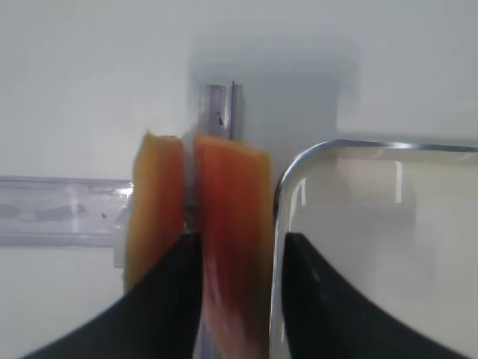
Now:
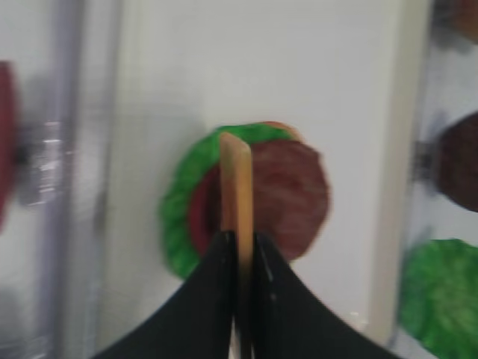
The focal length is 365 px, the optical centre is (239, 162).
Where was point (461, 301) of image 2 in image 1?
out of view
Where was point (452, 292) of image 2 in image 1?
out of view
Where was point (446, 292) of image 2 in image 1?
out of view
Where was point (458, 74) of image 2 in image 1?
out of view
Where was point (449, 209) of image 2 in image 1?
out of view
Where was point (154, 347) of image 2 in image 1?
on the gripper
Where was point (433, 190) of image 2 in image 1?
out of view
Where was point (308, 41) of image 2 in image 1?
out of view
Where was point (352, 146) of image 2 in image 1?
out of view
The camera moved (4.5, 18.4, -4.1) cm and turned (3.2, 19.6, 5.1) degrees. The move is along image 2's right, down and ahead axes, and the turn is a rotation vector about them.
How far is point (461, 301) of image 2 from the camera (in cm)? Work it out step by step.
Match in image 1: out of view, so can't triangulate
Depth ≈ 30.8 cm
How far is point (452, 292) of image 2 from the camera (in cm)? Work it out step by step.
Match in image 1: out of view, so can't triangulate
Depth ≈ 31.5 cm
